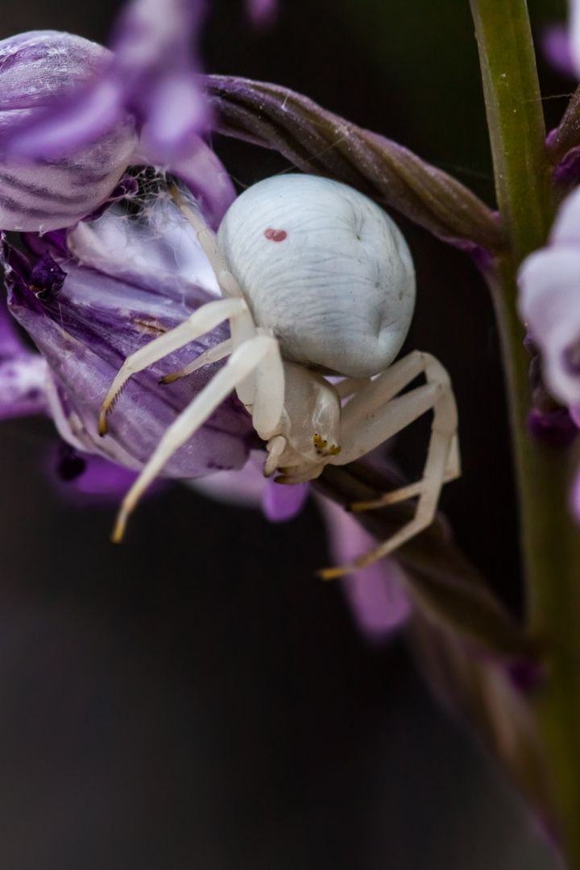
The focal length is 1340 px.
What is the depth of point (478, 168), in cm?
5.2
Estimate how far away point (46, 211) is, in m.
0.046
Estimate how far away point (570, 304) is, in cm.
3.9
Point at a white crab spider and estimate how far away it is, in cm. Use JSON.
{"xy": [308, 332], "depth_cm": 4.6}
